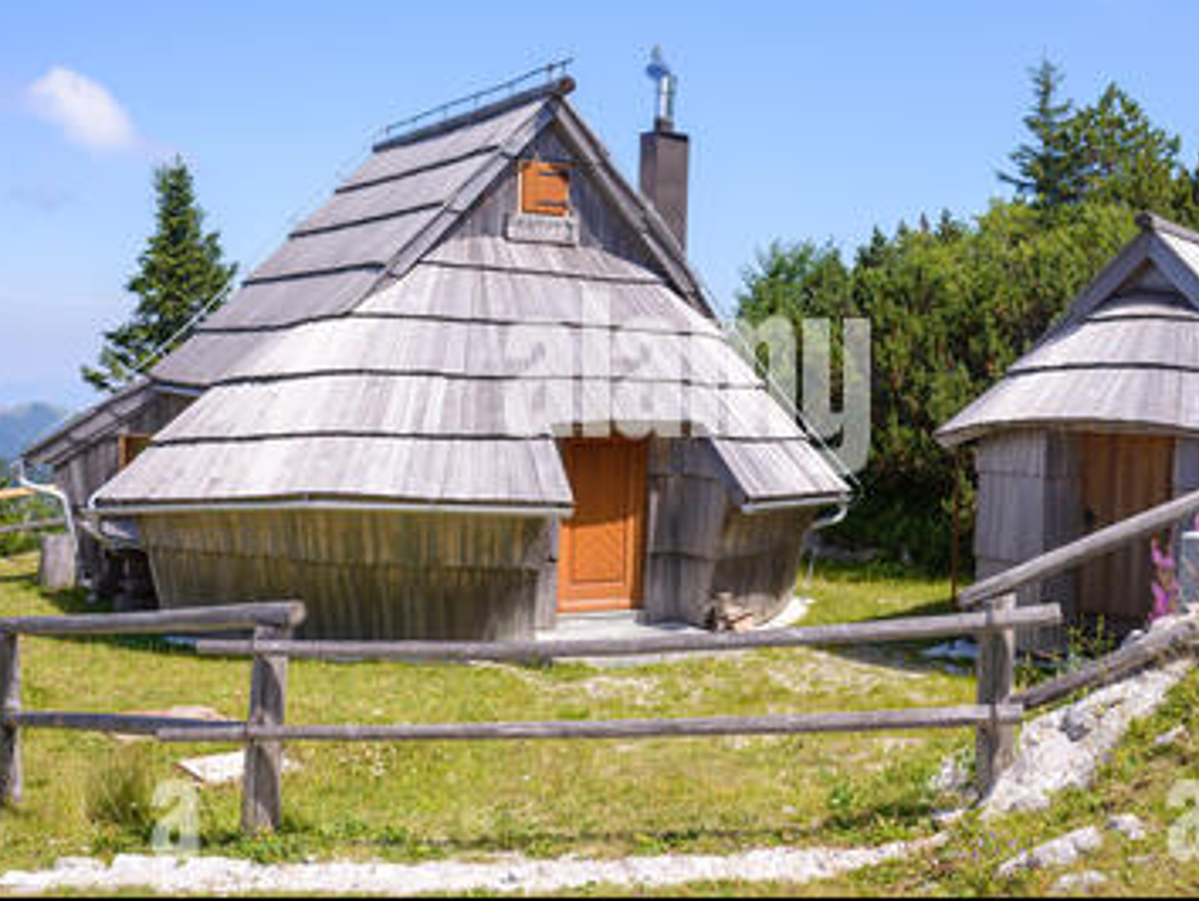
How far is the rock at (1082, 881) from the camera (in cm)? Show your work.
Edges: (1051, 887), (1107, 878)
Physical size: about 23.6 cm
Apparent size = sqrt((1107 - 1051)^2 + (887 - 878)^2) = 57 px
Focal length: about 1250 px
Depth = focal length * physical size / apparent size = 1250 * 23.6 / 57 = 517.5 cm
